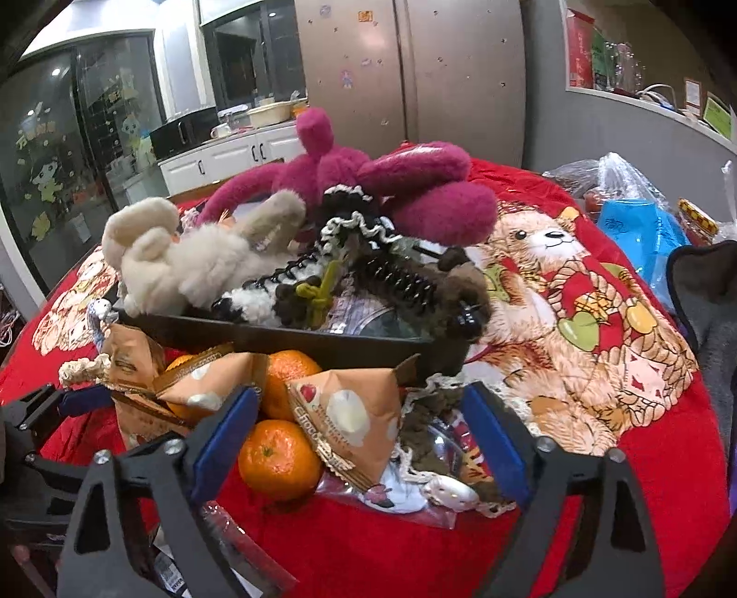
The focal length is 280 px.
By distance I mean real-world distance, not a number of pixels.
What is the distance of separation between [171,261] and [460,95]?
1.152 metres

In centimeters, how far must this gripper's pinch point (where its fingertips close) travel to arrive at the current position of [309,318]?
5.8

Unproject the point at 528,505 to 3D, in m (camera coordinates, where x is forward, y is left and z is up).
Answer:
(0.046, -0.040, -0.048)

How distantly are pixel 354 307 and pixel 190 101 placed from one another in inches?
96.97

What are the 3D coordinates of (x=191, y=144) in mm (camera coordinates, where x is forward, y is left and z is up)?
(1416, 1141, 1103)

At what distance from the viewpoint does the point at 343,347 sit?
134 millimetres

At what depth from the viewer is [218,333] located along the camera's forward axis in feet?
0.494

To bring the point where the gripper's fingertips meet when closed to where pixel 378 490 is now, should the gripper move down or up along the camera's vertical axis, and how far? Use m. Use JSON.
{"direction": "down", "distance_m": 0.044}

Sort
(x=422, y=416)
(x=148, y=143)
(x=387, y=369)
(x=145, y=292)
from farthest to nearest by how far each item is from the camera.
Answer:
(x=148, y=143) > (x=145, y=292) > (x=422, y=416) > (x=387, y=369)

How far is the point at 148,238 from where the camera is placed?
0.149 meters

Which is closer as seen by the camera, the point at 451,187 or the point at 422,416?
the point at 422,416

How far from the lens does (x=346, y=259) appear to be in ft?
0.568

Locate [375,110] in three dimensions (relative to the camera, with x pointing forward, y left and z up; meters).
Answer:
(0.927, -0.057, 0.785)

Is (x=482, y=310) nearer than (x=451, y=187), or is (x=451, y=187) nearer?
(x=482, y=310)

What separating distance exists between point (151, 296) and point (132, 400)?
77 mm

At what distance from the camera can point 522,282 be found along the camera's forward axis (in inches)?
7.91

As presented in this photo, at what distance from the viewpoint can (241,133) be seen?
140.3 cm

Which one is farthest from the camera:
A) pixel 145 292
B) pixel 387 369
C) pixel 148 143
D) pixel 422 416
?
pixel 148 143

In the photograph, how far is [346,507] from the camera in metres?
0.104

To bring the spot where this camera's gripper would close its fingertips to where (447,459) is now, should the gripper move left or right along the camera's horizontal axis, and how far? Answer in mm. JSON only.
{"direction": "right", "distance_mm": 37}

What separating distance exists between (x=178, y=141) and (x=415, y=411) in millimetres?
2146

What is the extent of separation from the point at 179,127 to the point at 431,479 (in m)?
2.149

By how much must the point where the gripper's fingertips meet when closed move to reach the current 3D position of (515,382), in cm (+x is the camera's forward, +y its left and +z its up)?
(0.7, -8.4, -0.5)

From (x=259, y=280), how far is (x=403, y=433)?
114 millimetres

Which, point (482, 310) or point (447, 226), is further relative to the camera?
point (447, 226)

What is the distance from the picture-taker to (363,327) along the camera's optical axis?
0.575 ft

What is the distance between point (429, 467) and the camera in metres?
0.101
